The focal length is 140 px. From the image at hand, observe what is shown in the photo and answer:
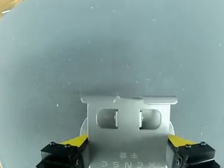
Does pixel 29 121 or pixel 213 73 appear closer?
pixel 213 73

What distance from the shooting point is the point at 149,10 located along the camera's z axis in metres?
0.168

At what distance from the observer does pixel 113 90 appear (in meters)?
0.165

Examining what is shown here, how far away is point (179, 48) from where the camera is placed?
0.158m

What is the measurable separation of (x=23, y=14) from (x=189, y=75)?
1.013 ft

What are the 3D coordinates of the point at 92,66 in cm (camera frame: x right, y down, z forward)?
(-2.4, -2.2, 17.1)

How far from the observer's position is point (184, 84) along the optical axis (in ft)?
0.504

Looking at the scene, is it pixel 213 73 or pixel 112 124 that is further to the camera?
pixel 213 73

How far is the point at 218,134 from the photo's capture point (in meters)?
0.140

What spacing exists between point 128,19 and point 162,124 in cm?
14.3

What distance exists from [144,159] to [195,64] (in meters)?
0.135

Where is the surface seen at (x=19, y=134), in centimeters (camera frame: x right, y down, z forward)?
(-16.0, 8.3, 18.2)

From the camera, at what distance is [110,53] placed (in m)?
0.170

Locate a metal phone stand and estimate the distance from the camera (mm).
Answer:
(125, 153), 94 mm

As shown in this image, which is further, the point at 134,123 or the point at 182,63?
the point at 182,63

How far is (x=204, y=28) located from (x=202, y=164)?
0.602 feet

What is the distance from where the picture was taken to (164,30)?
16.3cm

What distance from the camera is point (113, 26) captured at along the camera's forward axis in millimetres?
172
